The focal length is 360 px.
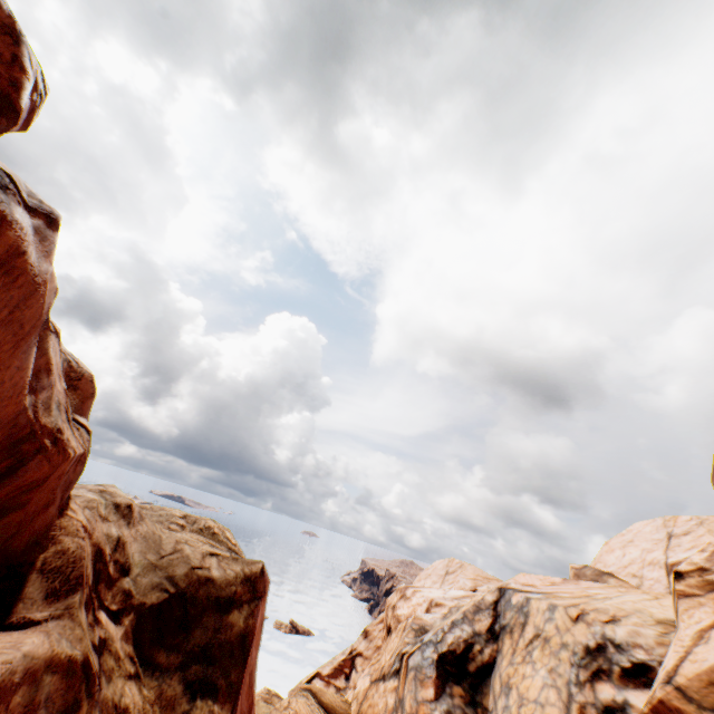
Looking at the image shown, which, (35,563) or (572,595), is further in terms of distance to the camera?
(572,595)

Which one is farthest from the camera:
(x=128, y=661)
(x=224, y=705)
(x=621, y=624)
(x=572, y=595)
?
(x=572, y=595)

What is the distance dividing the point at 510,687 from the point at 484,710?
268cm

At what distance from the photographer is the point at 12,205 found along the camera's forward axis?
4.70 metres

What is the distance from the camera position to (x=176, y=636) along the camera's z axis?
8.95 m

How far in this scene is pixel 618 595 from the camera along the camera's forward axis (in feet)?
66.3

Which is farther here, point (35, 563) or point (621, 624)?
point (621, 624)

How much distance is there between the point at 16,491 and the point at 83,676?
3.13 m

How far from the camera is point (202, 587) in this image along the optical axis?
1030 cm

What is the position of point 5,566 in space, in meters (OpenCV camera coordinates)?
(-6.03, 3.58, 6.12)

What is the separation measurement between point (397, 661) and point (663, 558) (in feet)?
100

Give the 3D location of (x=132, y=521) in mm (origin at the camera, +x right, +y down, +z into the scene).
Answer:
(-7300, 5344, 11594)

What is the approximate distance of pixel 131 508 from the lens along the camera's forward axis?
11922 millimetres

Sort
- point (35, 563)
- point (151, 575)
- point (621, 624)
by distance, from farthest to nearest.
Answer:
point (621, 624) > point (151, 575) > point (35, 563)

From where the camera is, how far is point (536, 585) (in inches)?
928

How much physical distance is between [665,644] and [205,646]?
1893cm

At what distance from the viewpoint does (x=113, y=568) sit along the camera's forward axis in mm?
9125

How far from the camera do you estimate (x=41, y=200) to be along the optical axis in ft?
19.0

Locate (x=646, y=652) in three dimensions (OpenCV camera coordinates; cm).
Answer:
(1247, 1271, 1538)

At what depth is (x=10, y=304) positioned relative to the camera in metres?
4.69

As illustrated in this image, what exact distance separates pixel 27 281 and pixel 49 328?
107 inches

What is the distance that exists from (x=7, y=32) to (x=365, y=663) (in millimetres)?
83418
